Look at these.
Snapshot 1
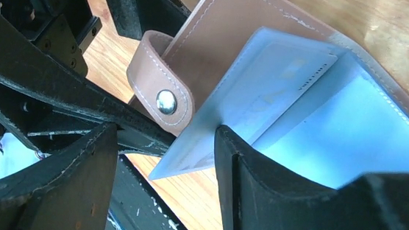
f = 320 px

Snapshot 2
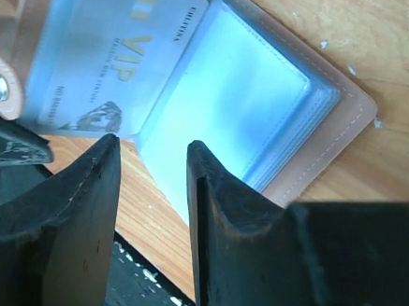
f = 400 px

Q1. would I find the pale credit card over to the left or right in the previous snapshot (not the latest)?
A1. right

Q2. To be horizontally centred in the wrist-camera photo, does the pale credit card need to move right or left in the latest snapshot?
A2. right

